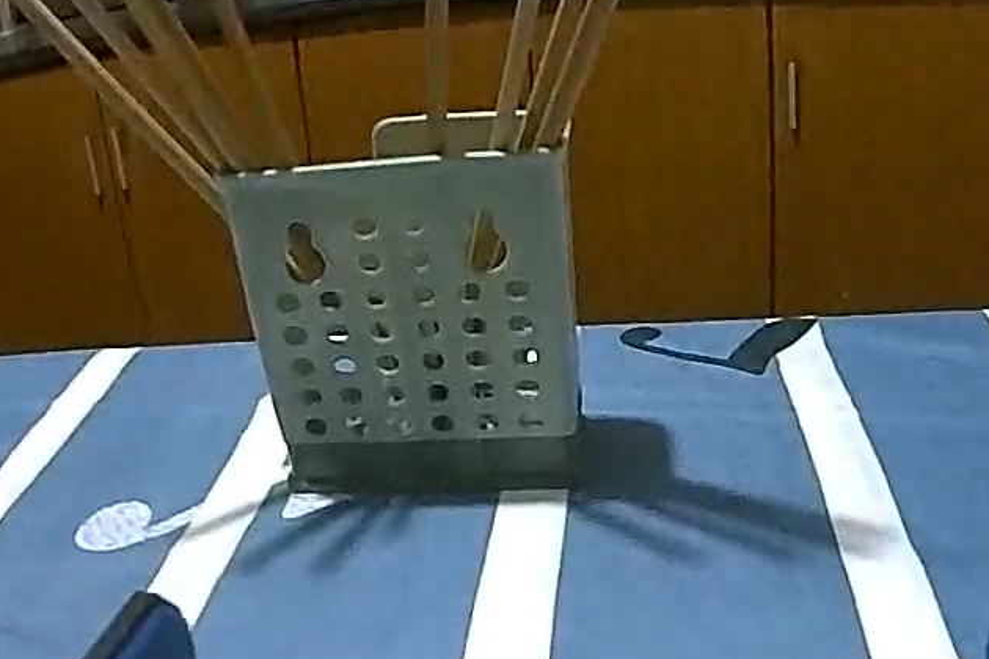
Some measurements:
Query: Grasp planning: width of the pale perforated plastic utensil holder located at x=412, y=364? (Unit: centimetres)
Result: The physical width of the pale perforated plastic utensil holder located at x=412, y=364 comes out to 13.1 cm.
